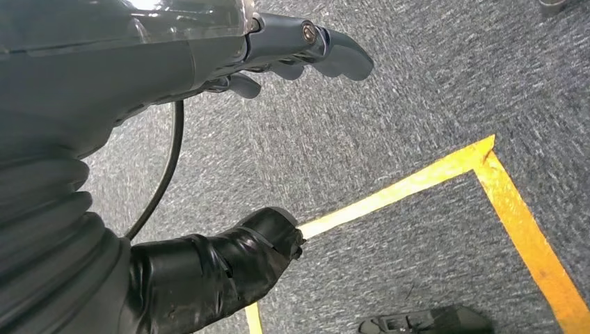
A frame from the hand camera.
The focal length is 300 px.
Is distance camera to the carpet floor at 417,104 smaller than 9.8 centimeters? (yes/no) No
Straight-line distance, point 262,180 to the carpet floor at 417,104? That's roughly 11.9 centimeters.
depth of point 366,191 Roughly 18.4 centimeters from the viewpoint.
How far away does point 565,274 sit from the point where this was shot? The depth is 13.0 centimeters.
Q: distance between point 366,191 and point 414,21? Best guess: 11.2 centimeters.
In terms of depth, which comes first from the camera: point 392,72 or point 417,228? It's point 417,228.
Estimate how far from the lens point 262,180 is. Roughly 22.7 centimeters.
